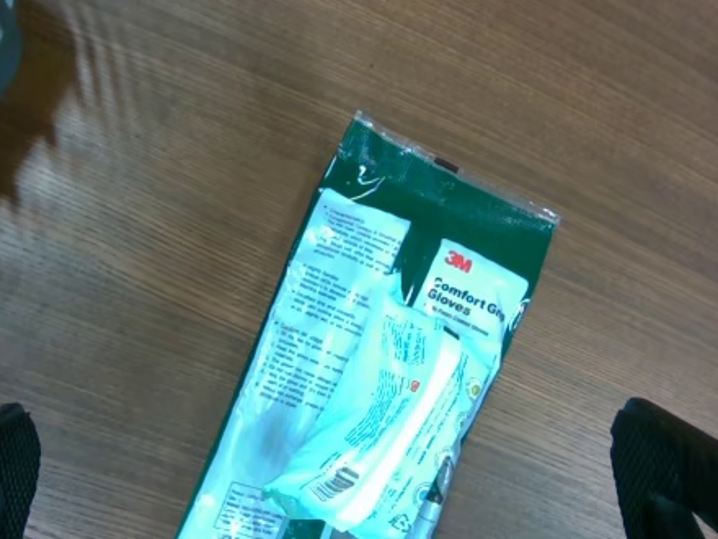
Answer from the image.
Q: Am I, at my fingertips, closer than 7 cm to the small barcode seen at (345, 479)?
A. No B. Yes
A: A
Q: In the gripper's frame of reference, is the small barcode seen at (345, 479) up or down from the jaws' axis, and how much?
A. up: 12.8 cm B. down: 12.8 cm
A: B
